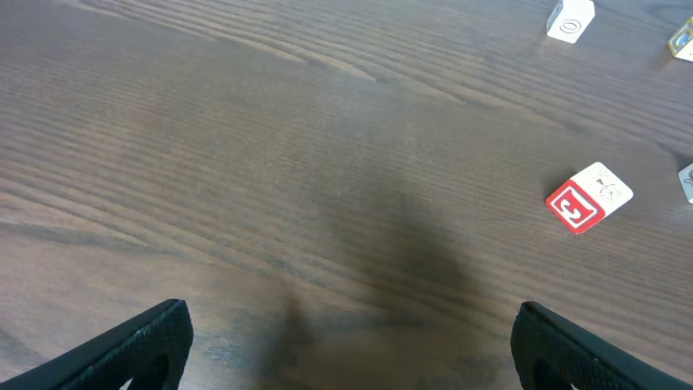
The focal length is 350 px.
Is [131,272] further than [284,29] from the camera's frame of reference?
No

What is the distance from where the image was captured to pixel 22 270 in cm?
17.9

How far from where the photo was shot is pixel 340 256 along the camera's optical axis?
0.670 ft

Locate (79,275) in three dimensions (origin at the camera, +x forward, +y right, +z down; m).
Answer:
(0.181, -0.140, 0.041)

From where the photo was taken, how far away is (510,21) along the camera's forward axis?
1.193 feet

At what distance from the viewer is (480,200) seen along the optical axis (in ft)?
0.776

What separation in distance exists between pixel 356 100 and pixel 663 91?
0.297 metres

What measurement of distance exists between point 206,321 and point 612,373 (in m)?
0.169

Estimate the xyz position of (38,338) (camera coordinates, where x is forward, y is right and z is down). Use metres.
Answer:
(0.164, -0.146, 0.067)

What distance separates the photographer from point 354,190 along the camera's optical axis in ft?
0.752

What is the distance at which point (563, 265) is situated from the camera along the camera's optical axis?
0.218 metres

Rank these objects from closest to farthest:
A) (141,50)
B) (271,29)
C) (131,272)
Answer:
(131,272)
(141,50)
(271,29)

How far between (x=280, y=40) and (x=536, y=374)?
0.979ft

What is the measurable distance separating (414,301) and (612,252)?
0.142 m

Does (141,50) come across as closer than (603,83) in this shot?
Yes

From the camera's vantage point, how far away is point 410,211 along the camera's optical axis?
226mm

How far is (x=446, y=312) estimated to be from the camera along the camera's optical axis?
7.63 inches

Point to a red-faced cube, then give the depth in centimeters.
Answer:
(586,199), 21.4 centimeters
